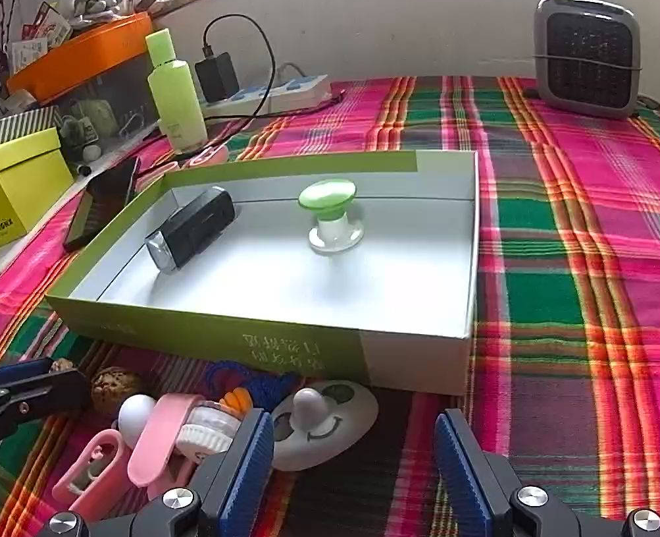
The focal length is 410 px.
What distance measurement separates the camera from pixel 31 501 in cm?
14.0

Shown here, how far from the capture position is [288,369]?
0.554ft

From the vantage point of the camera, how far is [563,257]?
194mm

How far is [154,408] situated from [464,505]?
0.126 metres

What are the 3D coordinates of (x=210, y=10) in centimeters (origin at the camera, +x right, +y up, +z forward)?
(-21.6, 46.7, 59.9)

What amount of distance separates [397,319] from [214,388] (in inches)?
3.57

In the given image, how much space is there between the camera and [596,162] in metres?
0.271

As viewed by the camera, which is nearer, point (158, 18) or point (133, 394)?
point (133, 394)

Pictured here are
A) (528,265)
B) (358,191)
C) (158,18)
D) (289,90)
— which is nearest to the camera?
(528,265)

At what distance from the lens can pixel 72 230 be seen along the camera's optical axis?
1.147ft

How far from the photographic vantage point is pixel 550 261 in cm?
19.4

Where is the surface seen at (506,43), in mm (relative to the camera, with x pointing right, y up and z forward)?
(266, 362, 522)

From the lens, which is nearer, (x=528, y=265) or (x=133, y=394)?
(x=133, y=394)

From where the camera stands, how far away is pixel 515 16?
1.607 feet

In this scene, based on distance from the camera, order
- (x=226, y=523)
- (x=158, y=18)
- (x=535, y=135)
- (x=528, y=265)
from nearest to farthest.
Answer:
(x=226, y=523)
(x=528, y=265)
(x=535, y=135)
(x=158, y=18)

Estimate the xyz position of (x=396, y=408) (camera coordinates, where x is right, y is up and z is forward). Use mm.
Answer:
(26, -55, 151)

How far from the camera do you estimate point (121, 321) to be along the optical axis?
0.190 metres

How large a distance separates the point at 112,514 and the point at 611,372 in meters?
0.224

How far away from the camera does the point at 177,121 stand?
43.0cm

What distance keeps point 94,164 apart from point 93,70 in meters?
0.158

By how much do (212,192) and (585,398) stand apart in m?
0.254

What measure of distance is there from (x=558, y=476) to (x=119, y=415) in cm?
17.4

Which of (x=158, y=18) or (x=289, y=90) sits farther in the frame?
(x=158, y=18)
